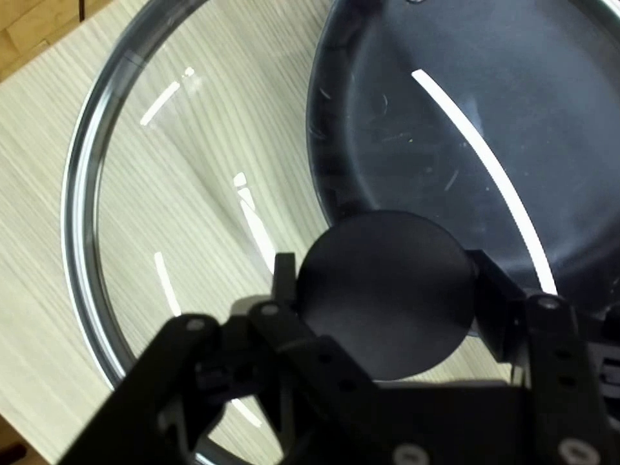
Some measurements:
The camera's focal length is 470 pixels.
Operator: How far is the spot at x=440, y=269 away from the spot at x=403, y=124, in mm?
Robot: 193 mm.
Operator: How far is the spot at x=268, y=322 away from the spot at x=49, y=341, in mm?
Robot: 330 mm.
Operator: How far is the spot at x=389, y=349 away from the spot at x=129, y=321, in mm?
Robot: 277 mm.
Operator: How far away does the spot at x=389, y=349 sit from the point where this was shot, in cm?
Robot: 15.0 cm.
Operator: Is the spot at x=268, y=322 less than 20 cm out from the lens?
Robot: Yes.
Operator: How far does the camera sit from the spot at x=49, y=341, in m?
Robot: 0.371 m.
